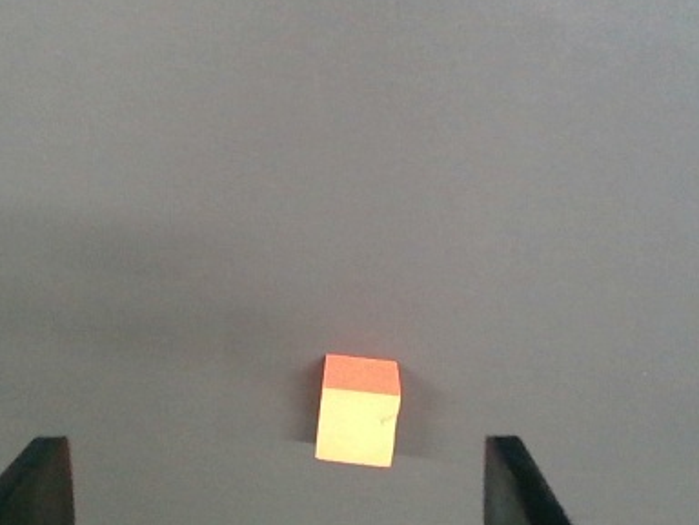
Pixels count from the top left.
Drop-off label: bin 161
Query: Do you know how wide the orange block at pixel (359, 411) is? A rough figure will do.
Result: Roughly 60 mm.
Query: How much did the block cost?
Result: Can't tell from the photo.
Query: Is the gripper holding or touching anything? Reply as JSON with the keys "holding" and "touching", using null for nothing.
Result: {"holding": null, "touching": null}
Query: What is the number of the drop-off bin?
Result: 161
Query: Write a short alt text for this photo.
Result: A small block sits on a plain grey surface between two dark gripper fingers.
